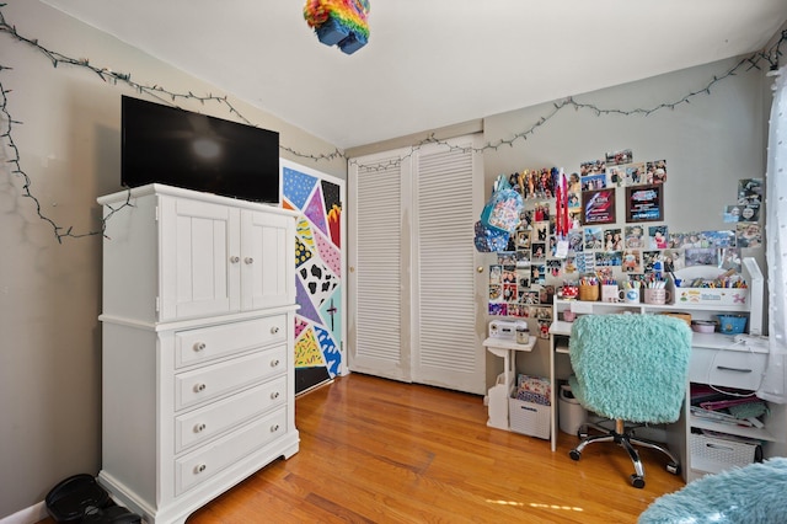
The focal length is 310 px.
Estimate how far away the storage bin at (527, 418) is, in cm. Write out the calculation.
Edge pixels: (510, 398), (548, 439)
Real size ≈ 40.0 cm
Apparent size = √((548 − 510)² + (439 − 398)²) = 56 px
Depth = focal length × real size ÷ apparent size = 310 × 40.0 ÷ 56 = 221.4 cm
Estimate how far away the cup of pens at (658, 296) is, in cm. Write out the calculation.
Edge pixels: (643, 295), (669, 296)
Real size ≈ 17.8 cm
Apparent size = √((669 − 643)² + (296 − 295)²) = 26 px
Depth = focal length × real size ÷ apparent size = 310 × 17.8 ÷ 26 = 212.2 cm
